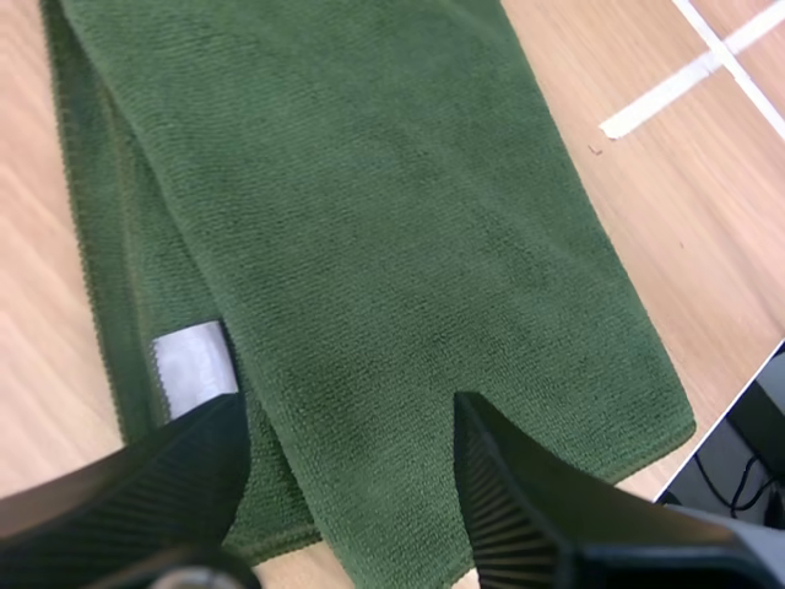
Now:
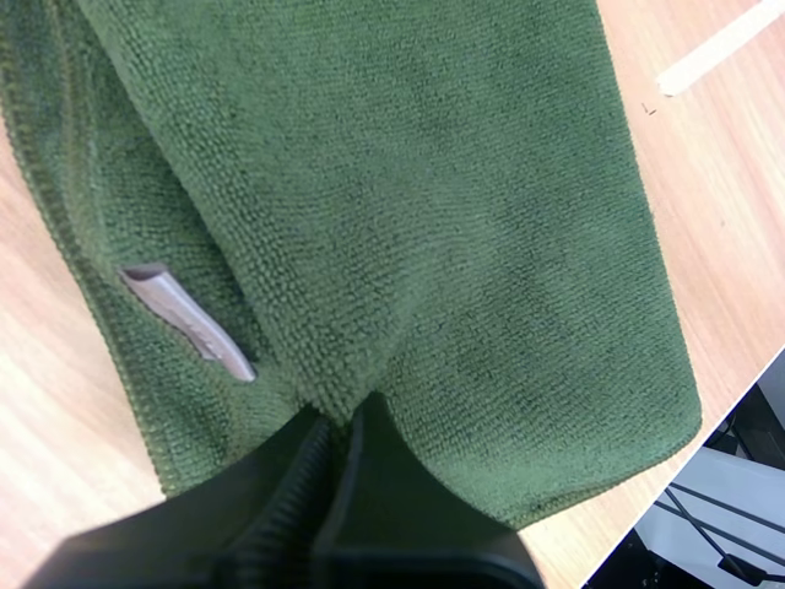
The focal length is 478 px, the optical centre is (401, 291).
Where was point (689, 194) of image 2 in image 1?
[644, 221]
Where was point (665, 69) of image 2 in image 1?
[607, 118]
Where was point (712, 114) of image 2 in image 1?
[657, 153]
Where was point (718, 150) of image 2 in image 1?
[667, 183]
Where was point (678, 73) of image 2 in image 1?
[620, 121]
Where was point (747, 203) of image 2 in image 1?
[704, 227]
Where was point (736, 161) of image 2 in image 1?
[687, 192]
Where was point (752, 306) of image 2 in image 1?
[725, 322]
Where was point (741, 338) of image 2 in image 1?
[718, 352]
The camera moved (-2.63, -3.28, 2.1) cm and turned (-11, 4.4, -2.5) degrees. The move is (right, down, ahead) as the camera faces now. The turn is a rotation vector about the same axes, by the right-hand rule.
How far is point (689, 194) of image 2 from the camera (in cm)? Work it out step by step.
In image 1: (644, 221)
Lens distortion: small
Without the rotation = (644, 221) rotated by (11, -4.4, 2.5) degrees = (614, 138)
Disparity in x = 614 - 689 = -75 px
Pixels from centre = 614 - 401 = 213 px
Depth = (focal length * move right - pixels from centre * move ahead) / disparity = (478 * (-2.63) - 213 * 2.1) / (-75) = (-1257.14 - 447.3) / (-75) = -1704.44 / (-75) = 22.7 cm
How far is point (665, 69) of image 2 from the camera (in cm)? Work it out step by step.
In image 1: (607, 118)
Lens distortion: small
Without the rotation = (607, 118) rotated by (11, -4.4, 2.5) degrees = (591, 22)
Disparity in x = 591 - 665 = -74 px
Pixels from centre = 591 - 401 = 190 px
Depth = (focal length * move right - pixels from centre * move ahead) / disparity = (478 * (-2.63) - 190 * 2.1) / (-74) = (-1257.14 - 399) / (-74) = -1656.14 / (-74) = 22.4 cm
